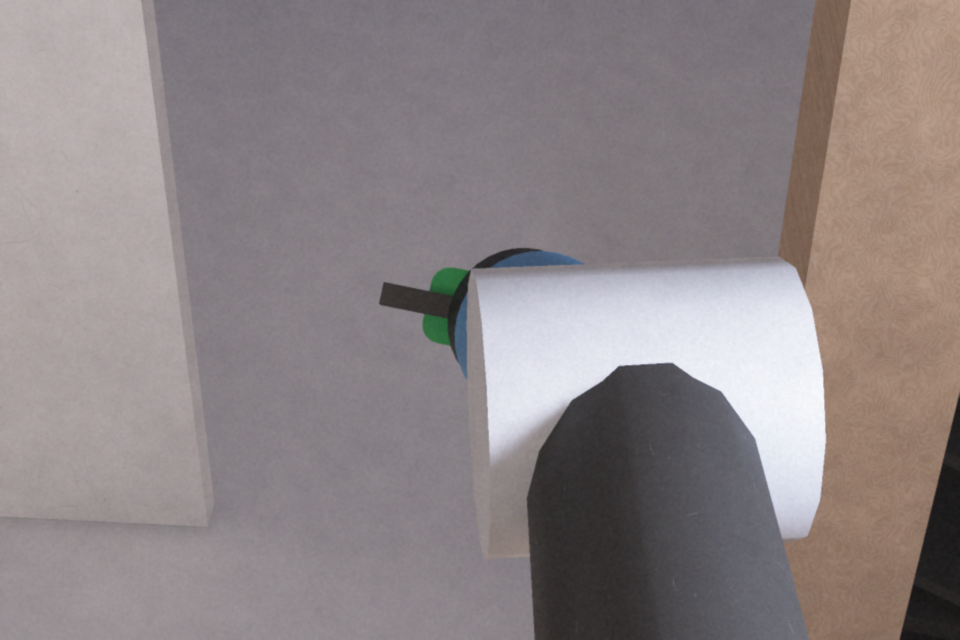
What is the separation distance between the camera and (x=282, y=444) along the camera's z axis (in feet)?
7.136

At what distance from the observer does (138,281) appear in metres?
1.821

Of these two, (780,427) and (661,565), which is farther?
(780,427)

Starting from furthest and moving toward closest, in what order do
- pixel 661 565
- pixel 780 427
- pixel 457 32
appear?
pixel 457 32 → pixel 780 427 → pixel 661 565

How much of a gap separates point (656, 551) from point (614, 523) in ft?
0.059

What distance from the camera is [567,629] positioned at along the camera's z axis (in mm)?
396

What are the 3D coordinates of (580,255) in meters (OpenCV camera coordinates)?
(0.153, -0.098, 2.521)

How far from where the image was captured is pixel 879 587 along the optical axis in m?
1.368

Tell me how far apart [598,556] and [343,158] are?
2.363m

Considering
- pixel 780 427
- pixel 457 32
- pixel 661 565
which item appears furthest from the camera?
pixel 457 32

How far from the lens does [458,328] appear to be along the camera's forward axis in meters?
0.640

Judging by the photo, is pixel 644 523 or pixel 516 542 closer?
pixel 644 523

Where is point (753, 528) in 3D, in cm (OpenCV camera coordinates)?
(6.9, 5.2, 41.7)

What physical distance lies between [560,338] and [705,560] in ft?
0.325

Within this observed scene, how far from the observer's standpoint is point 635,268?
1.654 feet

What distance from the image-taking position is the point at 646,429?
1.456 feet

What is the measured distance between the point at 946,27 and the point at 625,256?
57.80 inches

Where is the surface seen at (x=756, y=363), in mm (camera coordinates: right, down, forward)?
(79, 12, 474)

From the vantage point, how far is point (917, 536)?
4.363 feet

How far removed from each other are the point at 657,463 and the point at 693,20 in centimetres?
279.1

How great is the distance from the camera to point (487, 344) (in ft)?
1.551

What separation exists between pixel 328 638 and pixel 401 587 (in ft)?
0.375

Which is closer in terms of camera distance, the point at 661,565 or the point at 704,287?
the point at 661,565
